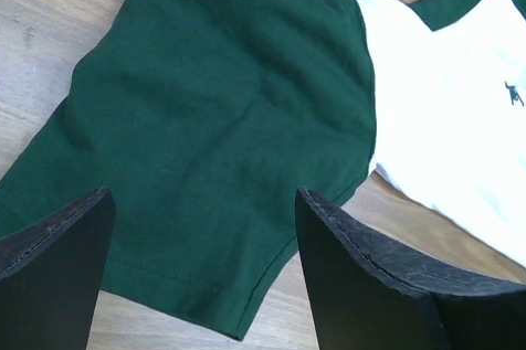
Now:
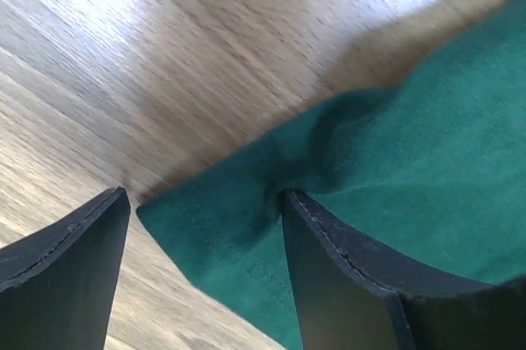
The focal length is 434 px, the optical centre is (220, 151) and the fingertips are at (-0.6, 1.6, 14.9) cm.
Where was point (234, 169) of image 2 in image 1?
[25, 171]
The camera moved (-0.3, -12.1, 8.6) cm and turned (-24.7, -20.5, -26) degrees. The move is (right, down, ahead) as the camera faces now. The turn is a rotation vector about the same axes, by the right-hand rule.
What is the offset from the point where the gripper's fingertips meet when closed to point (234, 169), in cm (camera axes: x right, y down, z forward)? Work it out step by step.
Same point in image 1: (25, 171)
Lens distortion: small
Without the rotation = (25, 171) rotated by (24.7, 20.5, 26) degrees = (232, -71)
Parallax in y = -71 - 169 = -240 px
Pixels from centre = -71 - 151 = -222 px
Depth = (focal length · move down - pixels from centre · move ahead) / parallax = (434 · (-12.1) - (-222) · 8.6) / (-240) = (-5251.4 - (-1909.2)) / (-240) = -3342.2 / (-240) = 13.9 cm
Right of the camera = (x - centre x) · depth / focal length = (234 - 220) · 13.9 / 434 = 0.4 cm
Down from the camera = (y - centre y) · depth / focal length = (169 - 151) · 13.9 / 434 = 0.6 cm
Offset = (right, down, depth) - fingertips = (0.4, 0.6, 13.9) - (-0.6, 1.6, 14.9) = (1.0, -1.0, -1.0) cm
Between the fingers? maybe
